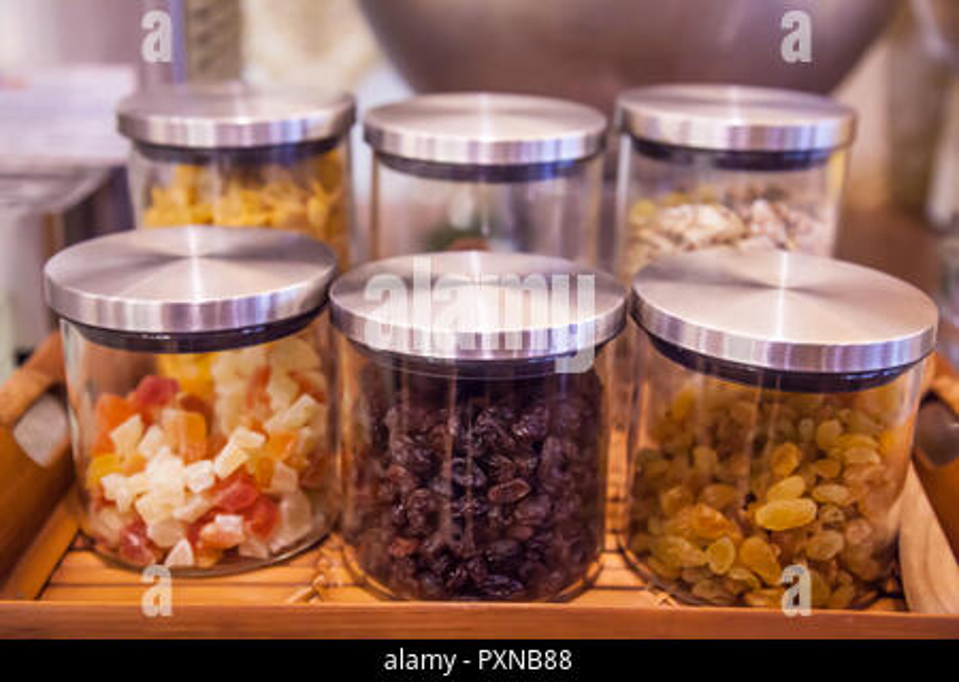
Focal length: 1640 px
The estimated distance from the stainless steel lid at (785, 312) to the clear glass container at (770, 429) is 39 mm.
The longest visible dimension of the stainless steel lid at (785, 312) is 100 mm.
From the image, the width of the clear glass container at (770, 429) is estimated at 93 mm.
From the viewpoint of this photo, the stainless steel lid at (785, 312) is 541 mm away.
